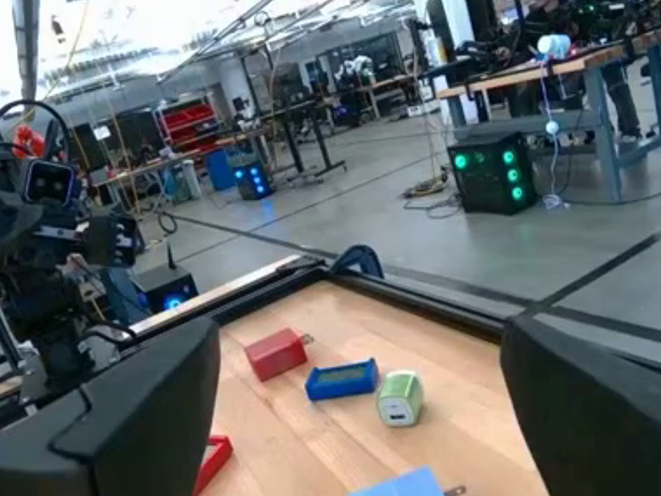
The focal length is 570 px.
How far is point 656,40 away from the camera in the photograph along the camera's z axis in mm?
3201

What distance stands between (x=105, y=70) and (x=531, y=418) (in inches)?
220.56

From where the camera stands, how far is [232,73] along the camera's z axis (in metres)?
5.42

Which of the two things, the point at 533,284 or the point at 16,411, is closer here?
the point at 16,411

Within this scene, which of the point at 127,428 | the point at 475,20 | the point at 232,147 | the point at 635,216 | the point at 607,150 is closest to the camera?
the point at 127,428

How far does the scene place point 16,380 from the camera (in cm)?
79.0

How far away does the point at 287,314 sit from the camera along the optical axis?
74.9cm

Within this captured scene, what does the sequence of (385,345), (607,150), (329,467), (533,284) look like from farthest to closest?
(607,150) → (533,284) → (385,345) → (329,467)

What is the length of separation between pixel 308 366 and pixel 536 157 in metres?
3.55

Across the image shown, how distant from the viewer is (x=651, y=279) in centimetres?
232.9

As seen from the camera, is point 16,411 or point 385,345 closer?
point 385,345

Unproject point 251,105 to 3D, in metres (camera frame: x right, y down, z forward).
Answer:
(-0.773, -1.388, 5.484)

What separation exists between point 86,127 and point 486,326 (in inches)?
209.27

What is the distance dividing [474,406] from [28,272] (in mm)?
506

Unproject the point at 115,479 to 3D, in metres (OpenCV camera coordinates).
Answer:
(-0.025, 0.027, 0.064)

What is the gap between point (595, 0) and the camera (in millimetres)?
3148

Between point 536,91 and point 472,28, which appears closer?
point 536,91

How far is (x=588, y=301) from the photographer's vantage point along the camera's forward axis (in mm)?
2298

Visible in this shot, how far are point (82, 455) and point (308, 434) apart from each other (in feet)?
1.41

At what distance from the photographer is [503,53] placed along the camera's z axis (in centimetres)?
360.5

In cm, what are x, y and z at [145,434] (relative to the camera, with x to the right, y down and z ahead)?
(-2.4, 2.4, 7.2)

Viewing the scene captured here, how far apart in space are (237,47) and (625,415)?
566.4 centimetres

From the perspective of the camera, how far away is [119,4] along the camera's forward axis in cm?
485.9
